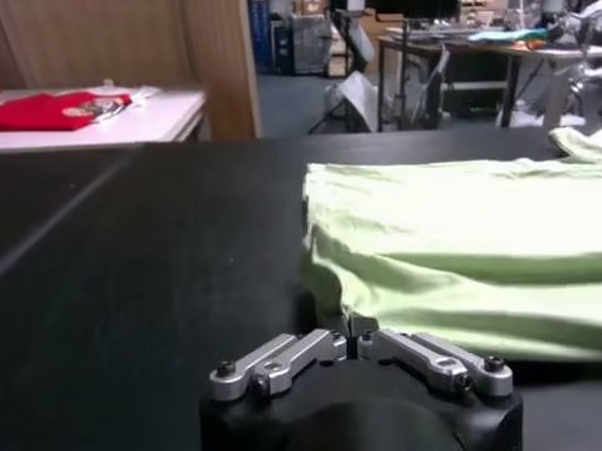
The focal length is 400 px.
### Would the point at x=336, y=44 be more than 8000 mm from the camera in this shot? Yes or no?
No.

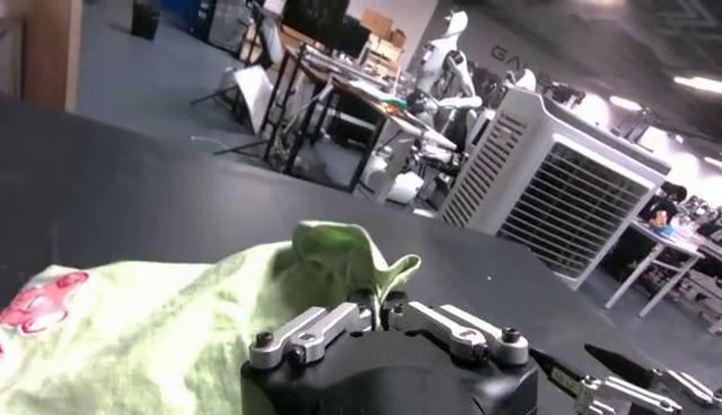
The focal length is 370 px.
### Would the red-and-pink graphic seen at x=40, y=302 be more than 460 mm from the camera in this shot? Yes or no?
No.

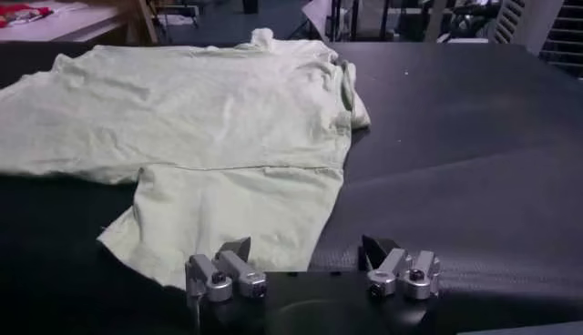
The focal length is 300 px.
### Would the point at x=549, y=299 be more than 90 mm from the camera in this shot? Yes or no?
Yes.

